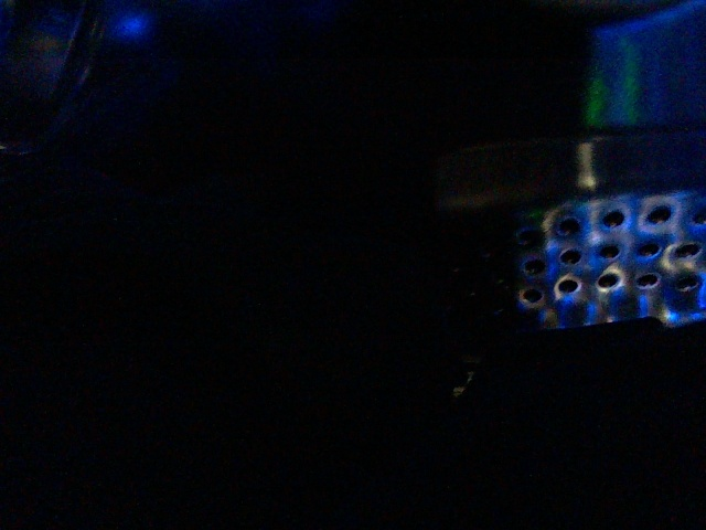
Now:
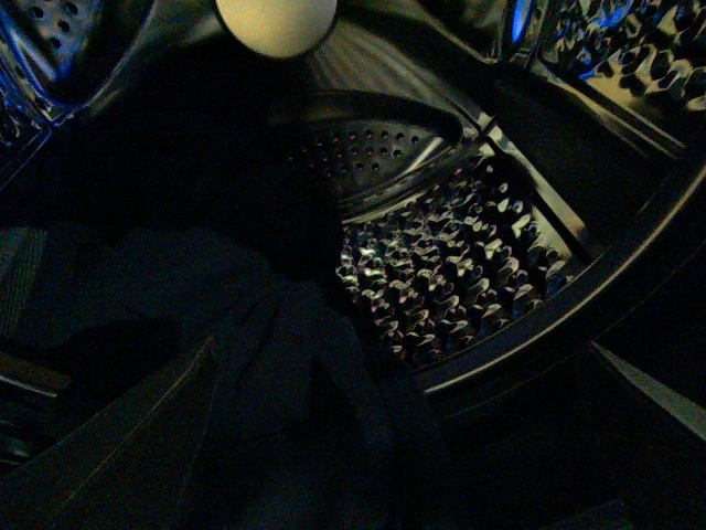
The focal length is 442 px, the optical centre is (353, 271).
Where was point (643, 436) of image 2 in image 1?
on the gripper
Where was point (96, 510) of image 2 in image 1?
on the gripper
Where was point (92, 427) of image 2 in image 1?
on the gripper
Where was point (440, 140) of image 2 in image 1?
out of view
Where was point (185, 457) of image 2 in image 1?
on the gripper
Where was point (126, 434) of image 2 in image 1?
on the gripper
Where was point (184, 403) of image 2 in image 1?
on the gripper
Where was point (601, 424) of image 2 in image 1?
on the gripper
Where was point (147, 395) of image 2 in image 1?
on the gripper
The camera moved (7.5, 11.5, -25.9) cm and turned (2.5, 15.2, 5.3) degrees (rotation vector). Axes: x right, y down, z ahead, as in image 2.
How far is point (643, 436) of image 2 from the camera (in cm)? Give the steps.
Match in image 1: it moves with the camera, so can't triangulate
Estimated depth ≈ 7.9 cm
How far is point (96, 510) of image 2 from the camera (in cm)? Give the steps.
Match in image 1: it moves with the camera, so can't triangulate
Estimated depth ≈ 6.2 cm
